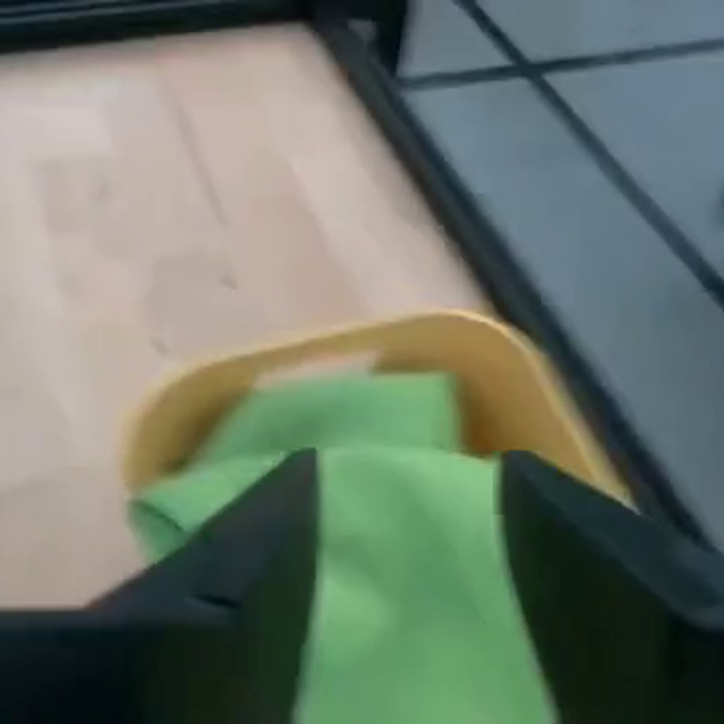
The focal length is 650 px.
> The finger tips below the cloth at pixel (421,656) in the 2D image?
no
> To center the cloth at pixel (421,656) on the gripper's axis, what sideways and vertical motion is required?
right 0.007 m; down 0.074 m
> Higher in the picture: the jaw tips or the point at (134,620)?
the jaw tips
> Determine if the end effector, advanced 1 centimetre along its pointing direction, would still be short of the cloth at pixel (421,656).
yes
